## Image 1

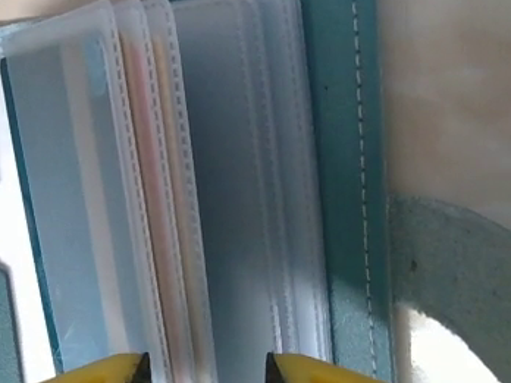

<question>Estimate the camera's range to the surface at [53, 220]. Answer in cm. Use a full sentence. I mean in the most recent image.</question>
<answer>The surface at [53, 220] sits 11.7 centimetres from the camera.</answer>
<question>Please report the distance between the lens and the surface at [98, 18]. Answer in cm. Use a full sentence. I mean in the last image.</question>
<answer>As far as I can tell, the surface at [98, 18] is 8.7 centimetres from the camera.</answer>
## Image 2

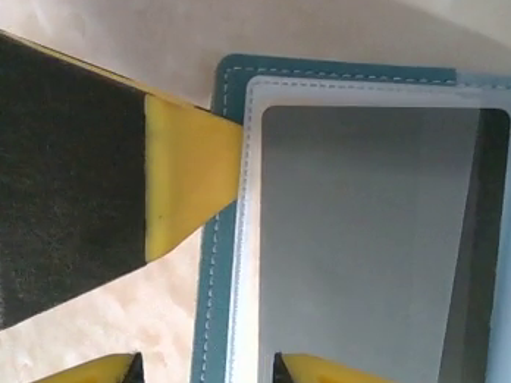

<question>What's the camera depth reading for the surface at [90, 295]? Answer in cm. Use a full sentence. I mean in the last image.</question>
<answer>Measured from the camera, the surface at [90, 295] is 24.1 centimetres away.</answer>
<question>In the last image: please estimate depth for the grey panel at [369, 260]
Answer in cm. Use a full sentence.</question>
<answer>The z-distance from the camera to the grey panel at [369, 260] is 14.2 centimetres.</answer>
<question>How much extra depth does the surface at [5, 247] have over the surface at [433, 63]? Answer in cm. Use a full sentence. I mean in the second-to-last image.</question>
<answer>The distance from the camera to the surface at [5, 247] exceeds that to the surface at [433, 63] by 4.6 centimetres.</answer>
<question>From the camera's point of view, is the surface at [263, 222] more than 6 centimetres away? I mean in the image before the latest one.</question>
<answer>Yes</answer>
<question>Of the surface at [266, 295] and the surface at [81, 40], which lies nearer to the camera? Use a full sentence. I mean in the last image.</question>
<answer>Between the surface at [266, 295] and the surface at [81, 40], the lens is nearest to the surface at [266, 295].</answer>
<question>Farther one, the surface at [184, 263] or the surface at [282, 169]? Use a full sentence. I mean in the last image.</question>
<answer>Given the surface at [184, 263] and the surface at [282, 169], the farther one from the lens is the surface at [184, 263].</answer>
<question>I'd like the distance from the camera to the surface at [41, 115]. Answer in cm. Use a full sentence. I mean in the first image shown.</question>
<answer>The distance between the lens and the surface at [41, 115] is 11.0 centimetres.</answer>
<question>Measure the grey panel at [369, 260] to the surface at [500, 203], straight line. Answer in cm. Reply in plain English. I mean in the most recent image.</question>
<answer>Straight-line distance, the grey panel at [369, 260] to the surface at [500, 203]: 3.2 centimetres.</answer>
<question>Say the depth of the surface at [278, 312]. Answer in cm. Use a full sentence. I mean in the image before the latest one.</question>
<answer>The image puts the surface at [278, 312] at a depth of 11.1 centimetres.</answer>
